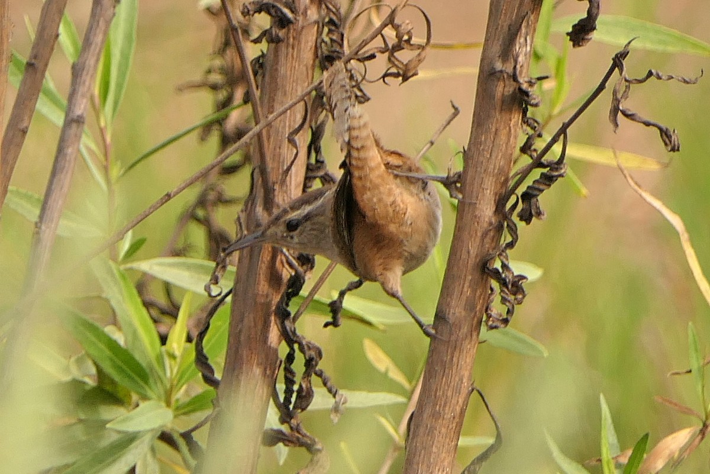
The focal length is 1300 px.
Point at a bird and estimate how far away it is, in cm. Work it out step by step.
Pixel: (361, 206)
Edges: (331, 67), (425, 334)
Size in pixels = √((425 - 331)² + (334 - 67)²) = 283 px
Physical size ≈ 9.3 cm
Distance from the camera = focal length · physical size / size in pixels = 1300 · 9.3 / 283 = 42.7 cm
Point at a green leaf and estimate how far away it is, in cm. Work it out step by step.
Pixel: (131, 317)
Edges: (102, 257), (165, 387)
Size in pixels = √((165 - 102)² + (387 - 257)²) = 144 px
Physical size ≈ 5.0 cm
Distance from the camera = focal length · physical size / size in pixels = 1300 · 5.0 / 144 = 45.1 cm
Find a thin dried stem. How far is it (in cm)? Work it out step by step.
Pixel: (439, 132)
Edges: (416, 160), (458, 107)
Size in pixels = √((458 - 416)² + (160 - 107)²) = 68 px
Physical size ≈ 2.1 cm
Distance from the camera = focal length · physical size / size in pixels = 1300 · 2.1 / 68 = 40.1 cm
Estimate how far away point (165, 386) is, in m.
0.45
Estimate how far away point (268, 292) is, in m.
0.41
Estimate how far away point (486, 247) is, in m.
0.35
